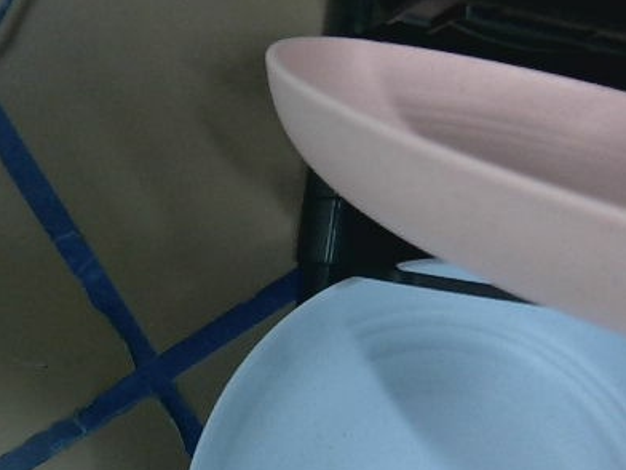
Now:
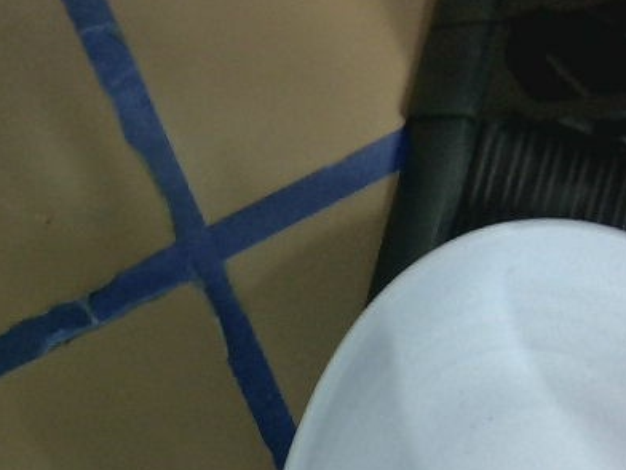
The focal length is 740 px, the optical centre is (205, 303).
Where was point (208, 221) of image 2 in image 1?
[158, 352]
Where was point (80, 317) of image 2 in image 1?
[74, 429]
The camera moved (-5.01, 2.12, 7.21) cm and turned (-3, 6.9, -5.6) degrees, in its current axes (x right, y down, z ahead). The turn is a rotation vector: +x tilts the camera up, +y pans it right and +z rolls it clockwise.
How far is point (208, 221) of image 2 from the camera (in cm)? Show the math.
Same point in image 1: (158, 352)
Lens distortion: small
With the camera's turn undone = (158, 352) rotated by (3, -6.9, 5.6) degrees = (65, 304)
Disparity in x = 65 − 208 = -143 px
Pixels from centre = 65 − 205 = -140 px
Depth = (focal length × move right − pixels from centre × move ahead) ÷ disparity = (740 × (-5.01) − (-140) × 7.21) ÷ (-143) = (-3707.4 − (-1009.4)) ÷ (-143) = -2698 ÷ (-143) = 18.9 cm
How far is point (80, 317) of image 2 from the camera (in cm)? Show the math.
Same point in image 1: (74, 429)
Lens distortion: small
With the camera's turn undone = (74, 429) rotated by (3, -6.9, 5.6) degrees = (-29, 375)
Disparity in x = -29 − 80 = -109 px
Pixels from centre = -29 − 205 = -234 px
Depth = (focal length × move right − pixels from centre × move ahead) ÷ disparity = (740 × (-5.01) − (-234) × 7.21) ÷ (-109) = (-3707.4 − (-1687.14)) ÷ (-109) = -2020.26 ÷ (-109) = 18.5 cm
